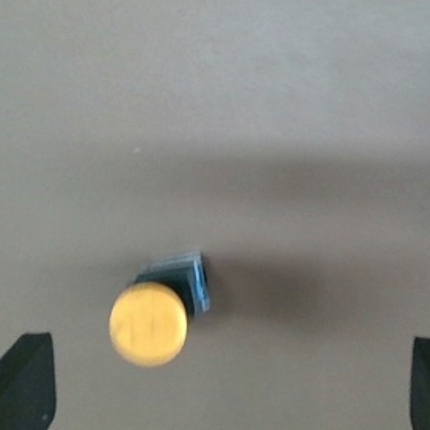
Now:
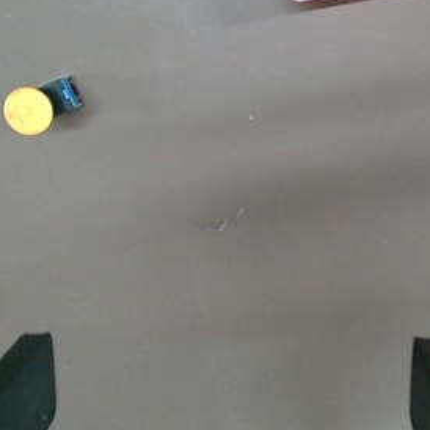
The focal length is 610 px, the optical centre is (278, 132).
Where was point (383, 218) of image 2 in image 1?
out of view
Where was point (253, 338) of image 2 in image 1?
out of view
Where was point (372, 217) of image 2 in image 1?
out of view
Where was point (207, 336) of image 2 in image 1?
out of view
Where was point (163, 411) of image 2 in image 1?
out of view
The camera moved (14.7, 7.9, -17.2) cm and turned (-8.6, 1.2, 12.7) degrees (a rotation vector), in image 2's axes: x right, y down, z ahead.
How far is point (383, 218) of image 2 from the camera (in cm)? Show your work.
Match in image 1: out of view, so can't triangulate
Depth: about 58.7 cm
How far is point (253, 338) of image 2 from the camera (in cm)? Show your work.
Match in image 1: out of view, so can't triangulate
Depth: about 61.4 cm
